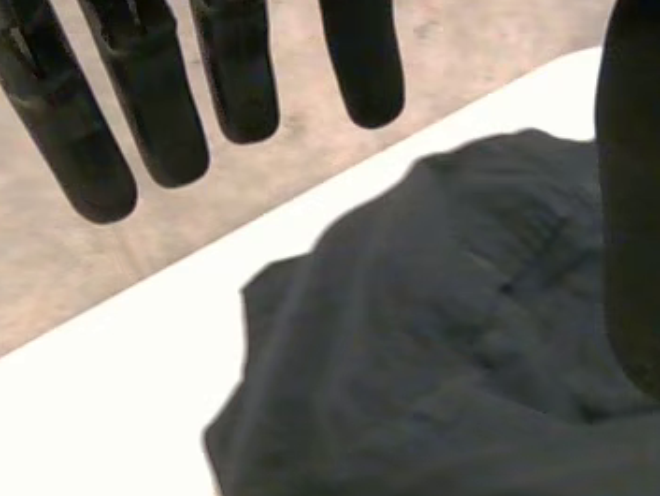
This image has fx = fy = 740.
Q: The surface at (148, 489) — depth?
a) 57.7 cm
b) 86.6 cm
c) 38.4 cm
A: c)
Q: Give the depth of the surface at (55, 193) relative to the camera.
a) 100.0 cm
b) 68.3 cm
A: b)
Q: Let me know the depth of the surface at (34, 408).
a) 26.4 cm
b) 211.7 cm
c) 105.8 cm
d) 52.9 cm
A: d)
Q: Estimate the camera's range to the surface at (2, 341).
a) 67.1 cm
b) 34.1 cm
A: a)
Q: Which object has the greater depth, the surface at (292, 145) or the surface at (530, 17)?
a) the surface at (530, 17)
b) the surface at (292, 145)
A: a)
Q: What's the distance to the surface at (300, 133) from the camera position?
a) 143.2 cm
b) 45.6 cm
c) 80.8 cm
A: c)
